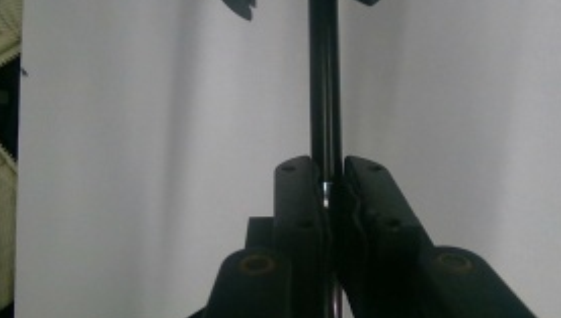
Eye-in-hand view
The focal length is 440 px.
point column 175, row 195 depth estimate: 8 inches
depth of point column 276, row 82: 8 inches
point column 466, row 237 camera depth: 9 inches
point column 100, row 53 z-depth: 8 inches
